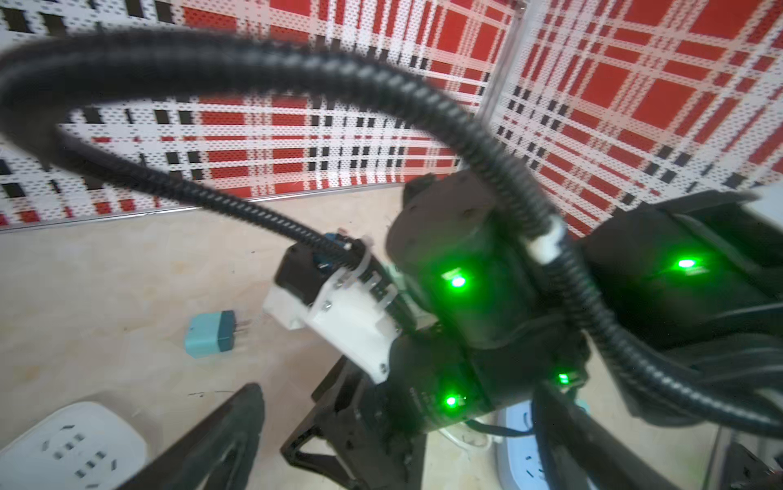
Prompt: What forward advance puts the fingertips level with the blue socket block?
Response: 0.181 m

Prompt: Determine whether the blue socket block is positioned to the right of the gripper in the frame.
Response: no

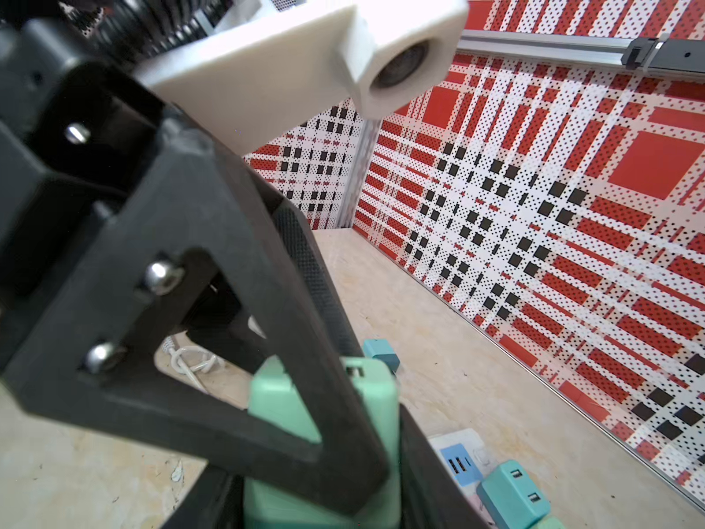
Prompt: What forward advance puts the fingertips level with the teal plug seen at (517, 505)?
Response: 0.074 m

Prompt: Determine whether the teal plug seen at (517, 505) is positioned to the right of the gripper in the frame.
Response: yes

